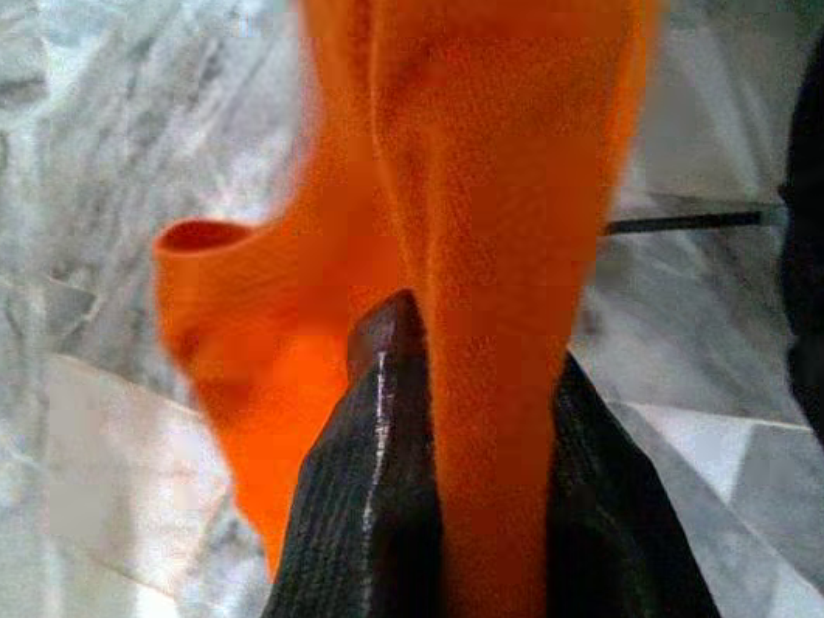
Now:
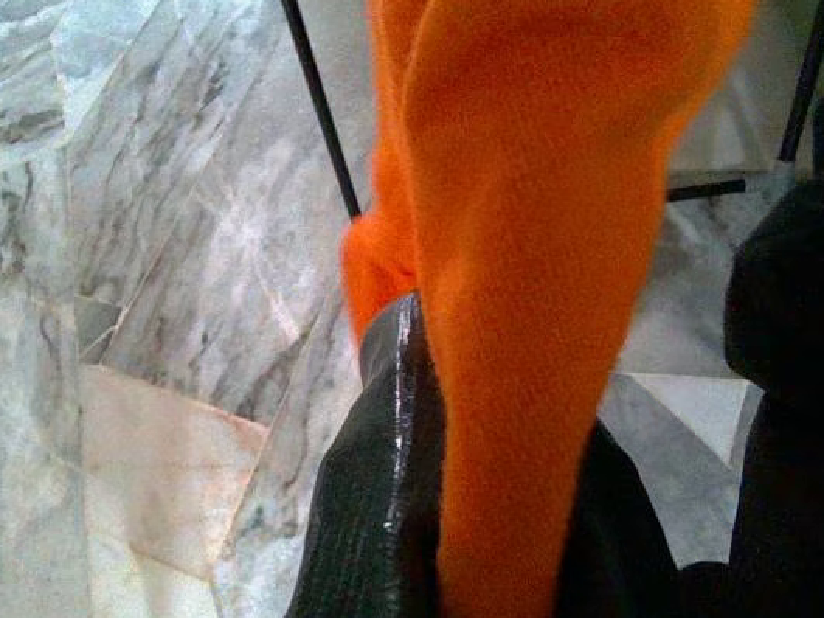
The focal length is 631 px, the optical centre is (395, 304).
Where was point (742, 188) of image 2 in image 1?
[756, 221]
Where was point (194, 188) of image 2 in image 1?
[184, 174]
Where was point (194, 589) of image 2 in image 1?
[158, 605]
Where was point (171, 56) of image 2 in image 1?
[167, 32]
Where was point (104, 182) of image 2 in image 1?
[87, 160]
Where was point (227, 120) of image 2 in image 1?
[223, 105]
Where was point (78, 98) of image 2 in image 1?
[64, 67]
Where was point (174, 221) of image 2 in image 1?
[160, 207]
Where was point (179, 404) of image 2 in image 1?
[153, 404]
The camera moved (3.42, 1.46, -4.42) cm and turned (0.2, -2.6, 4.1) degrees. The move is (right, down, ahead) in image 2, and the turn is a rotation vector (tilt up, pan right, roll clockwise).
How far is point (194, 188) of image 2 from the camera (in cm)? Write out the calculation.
Match in image 1: (184, 174)
Lens distortion: small
Corrected for the turn = (184, 174) rotated by (-0.2, 2.6, -4.1) degrees = (207, 192)
Parallax in x = 207 - 194 = 13 px
Pixels from centre = 207 - 395 = -188 px
Depth = (focal length × move right - pixels from centre × move ahead) / parallax = (631 × 3.42 - (-188) × (-4.42)) / 13 = (2158.02 - 830.96) / 13 = 1327.06 / 13 = 102.1 cm
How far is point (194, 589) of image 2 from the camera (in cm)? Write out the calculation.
Match in image 1: (158, 605)
Lens distortion: small
Corrected for the turn = (158, 605) rotated by (-0.2, 2.6, -4.1) degrees = (211, 618)
Parallax in y = 618 - 589 = 29 px
Pixels from centre = 618 - 304 = 314 px
Depth = (focal length × move down - pixels from centre × move ahead) / parallax = (631 × 1.46 - 314 × (-4.42)) / 29 = (921.26 - (-1387.88)) / 29 = 2309.14 / 29 = 79.6 cm
